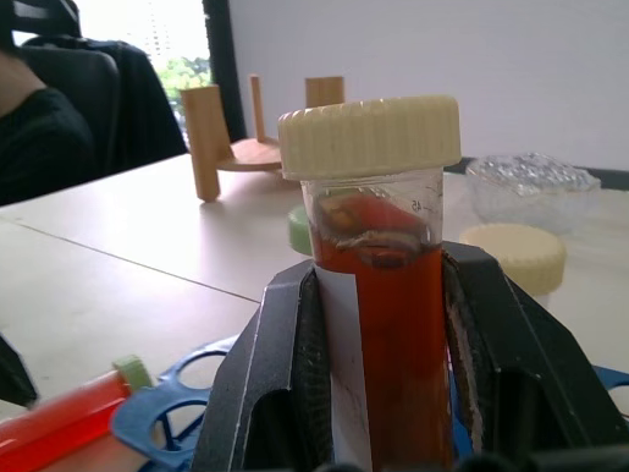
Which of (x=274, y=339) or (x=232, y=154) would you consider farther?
(x=232, y=154)

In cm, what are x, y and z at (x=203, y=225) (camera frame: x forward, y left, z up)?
(49.7, 11.4, 1.0)

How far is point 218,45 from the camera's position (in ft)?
2.950

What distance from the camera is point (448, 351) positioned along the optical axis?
91mm

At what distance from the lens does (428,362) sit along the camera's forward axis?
0.088m

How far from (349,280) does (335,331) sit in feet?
0.038

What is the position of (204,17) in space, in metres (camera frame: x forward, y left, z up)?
(0.884, 0.199, 0.394)

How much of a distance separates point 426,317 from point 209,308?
272 millimetres

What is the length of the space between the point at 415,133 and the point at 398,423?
0.053 m

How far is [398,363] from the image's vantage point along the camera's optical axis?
0.086m

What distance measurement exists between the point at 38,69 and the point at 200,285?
2.882ft

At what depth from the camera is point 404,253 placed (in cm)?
8.2

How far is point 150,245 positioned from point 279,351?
0.411 metres

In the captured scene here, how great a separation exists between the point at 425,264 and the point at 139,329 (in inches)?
10.61

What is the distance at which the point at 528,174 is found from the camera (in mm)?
448

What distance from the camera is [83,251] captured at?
1.447 ft

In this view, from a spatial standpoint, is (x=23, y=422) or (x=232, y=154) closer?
(x=23, y=422)

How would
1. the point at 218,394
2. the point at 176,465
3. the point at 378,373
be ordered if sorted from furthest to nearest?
the point at 176,465
the point at 378,373
the point at 218,394

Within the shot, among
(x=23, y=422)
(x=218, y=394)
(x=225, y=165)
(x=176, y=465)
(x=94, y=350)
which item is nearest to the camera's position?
(x=218, y=394)

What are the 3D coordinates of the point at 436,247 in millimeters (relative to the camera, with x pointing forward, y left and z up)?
(85, -21, -2)

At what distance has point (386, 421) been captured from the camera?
90 mm

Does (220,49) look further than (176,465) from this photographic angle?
Yes

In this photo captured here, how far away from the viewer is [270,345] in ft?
0.236
